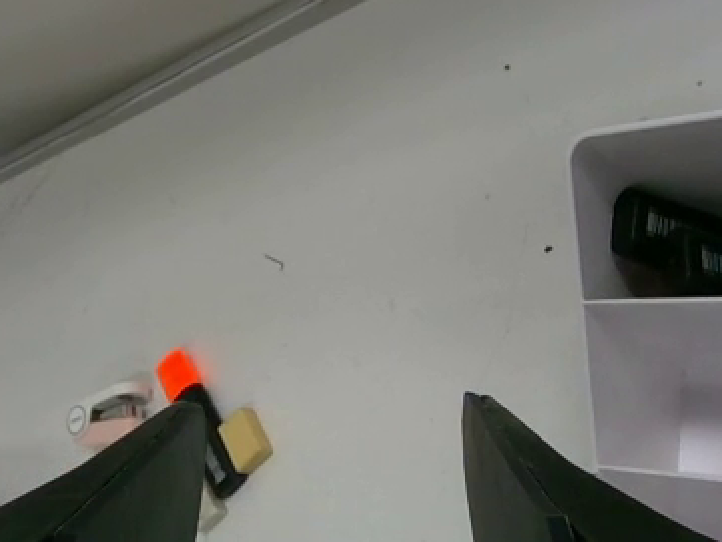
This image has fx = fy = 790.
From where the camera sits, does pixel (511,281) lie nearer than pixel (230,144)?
Yep.
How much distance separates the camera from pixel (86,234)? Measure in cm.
64.1 cm.
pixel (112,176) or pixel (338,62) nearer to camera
Pixel (338,62).
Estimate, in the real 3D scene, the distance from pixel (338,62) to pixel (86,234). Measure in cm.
26.3 cm.
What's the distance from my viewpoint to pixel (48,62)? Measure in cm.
67.1 cm.
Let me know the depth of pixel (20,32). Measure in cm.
62.9 cm.
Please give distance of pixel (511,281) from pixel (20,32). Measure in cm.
45.8 cm.
